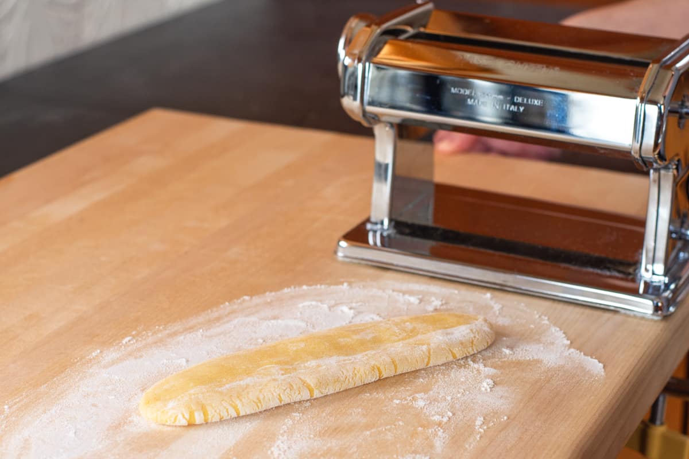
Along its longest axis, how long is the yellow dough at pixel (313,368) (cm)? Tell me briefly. In real life, the yellow dough at pixel (313,368) is about 18.5 cm long.
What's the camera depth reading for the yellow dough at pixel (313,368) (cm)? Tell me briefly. The distance between the lens and the yellow dough at pixel (313,368) is 70.1 cm.
